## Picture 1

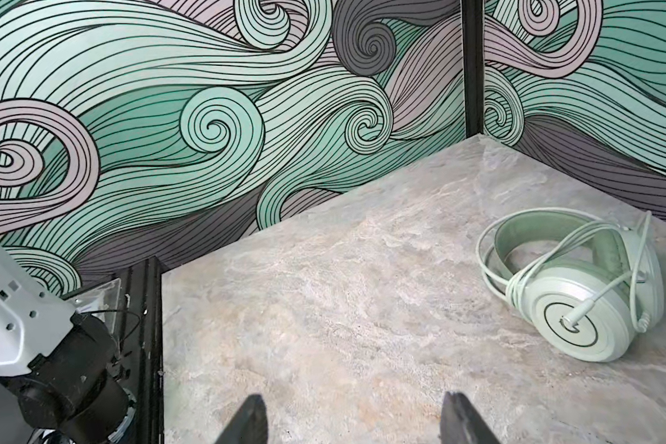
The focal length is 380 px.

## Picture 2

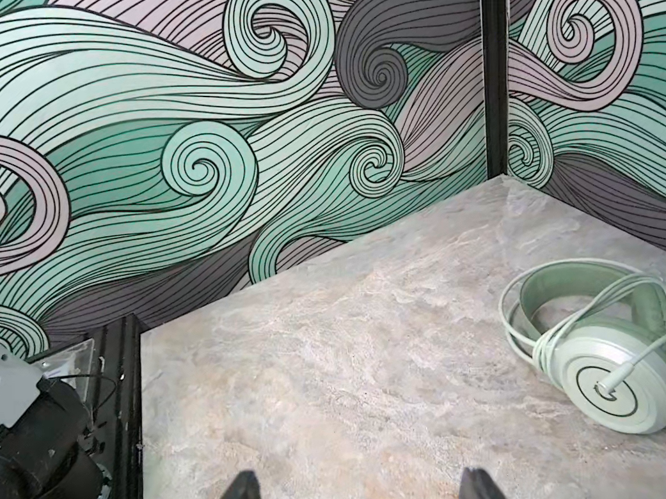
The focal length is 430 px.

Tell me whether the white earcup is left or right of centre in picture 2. right
